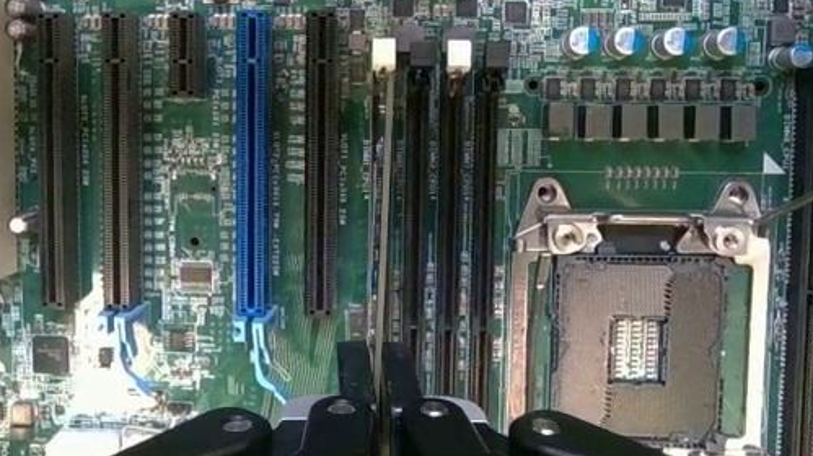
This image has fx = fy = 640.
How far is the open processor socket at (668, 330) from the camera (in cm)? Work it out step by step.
Physical size ≈ 7.6 cm
Edges: (511, 329), (767, 332)
Apparent size = √((767 − 511)² + (332 − 329)²) = 256 px
Distance from the camera = focal length × physical size ÷ apparent size = 640 × 7.6 ÷ 256 = 19.0 cm
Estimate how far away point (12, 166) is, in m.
0.198
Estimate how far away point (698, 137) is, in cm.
18.3
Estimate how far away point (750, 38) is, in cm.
18.7
